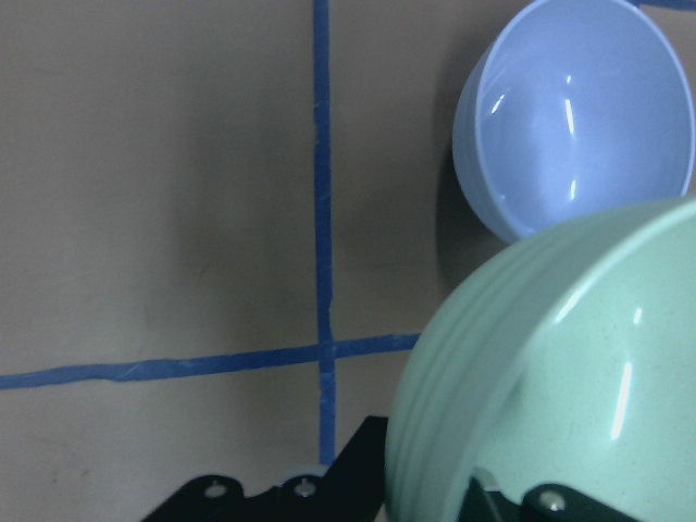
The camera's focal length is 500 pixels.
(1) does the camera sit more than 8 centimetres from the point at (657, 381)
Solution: yes
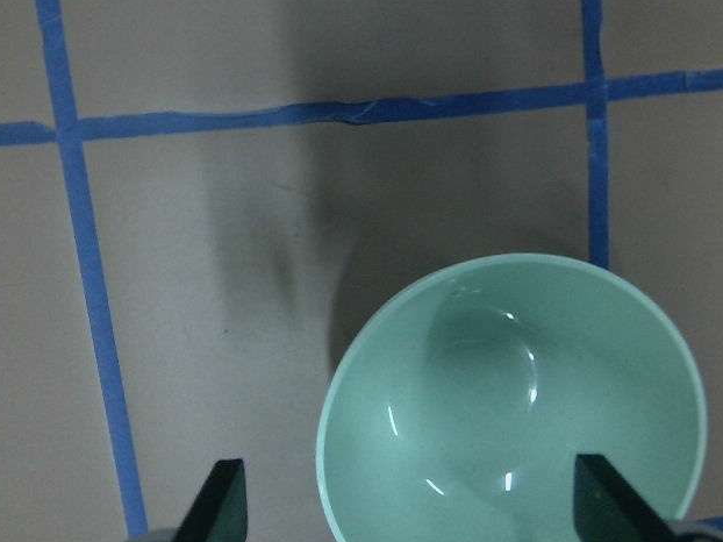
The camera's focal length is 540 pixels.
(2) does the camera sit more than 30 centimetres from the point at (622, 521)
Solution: no
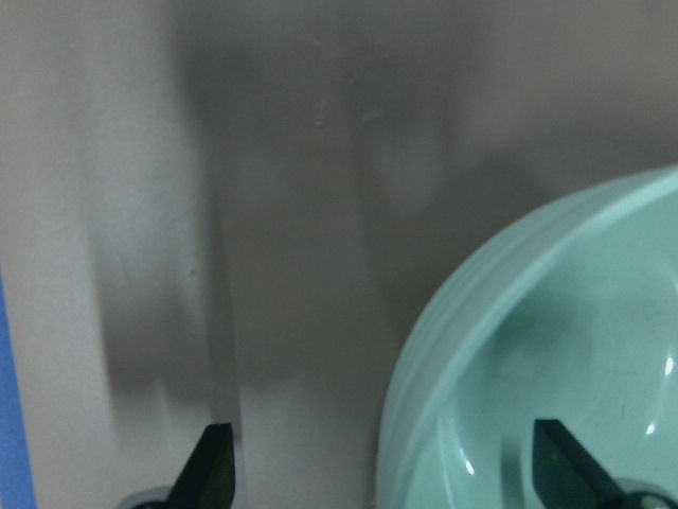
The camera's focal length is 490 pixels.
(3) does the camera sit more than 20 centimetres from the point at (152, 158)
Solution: no
